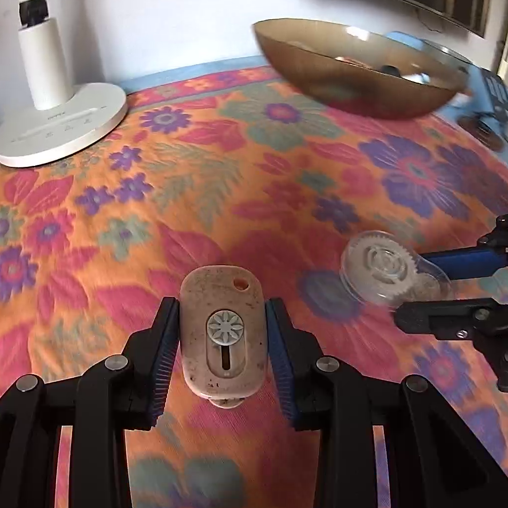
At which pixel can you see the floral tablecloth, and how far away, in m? (174, 205), 0.197 meters
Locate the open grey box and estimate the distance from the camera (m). This photo doesn't show any open grey box.
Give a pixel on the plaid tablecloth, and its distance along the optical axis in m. I can't tell, because I don't see any plaid tablecloth.
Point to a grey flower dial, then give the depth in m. (222, 337), 0.106 meters
